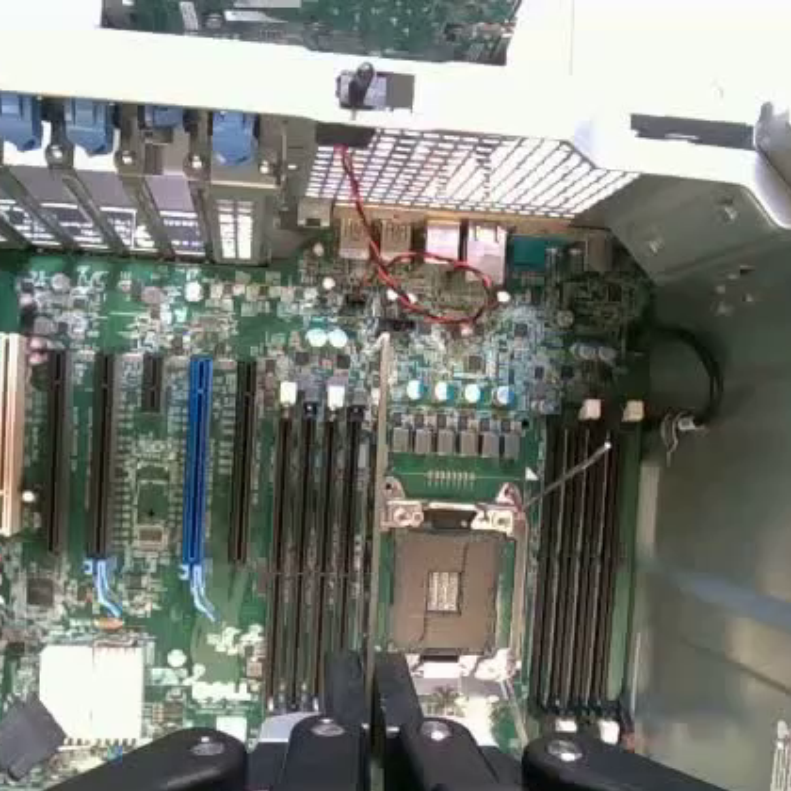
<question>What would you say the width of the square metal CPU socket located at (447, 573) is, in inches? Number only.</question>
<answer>1.9</answer>
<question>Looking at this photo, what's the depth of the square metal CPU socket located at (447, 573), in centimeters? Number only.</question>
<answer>34.3</answer>
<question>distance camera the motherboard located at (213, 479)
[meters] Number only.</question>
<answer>0.332</answer>
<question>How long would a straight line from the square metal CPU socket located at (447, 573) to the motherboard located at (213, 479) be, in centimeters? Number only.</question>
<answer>11.6</answer>
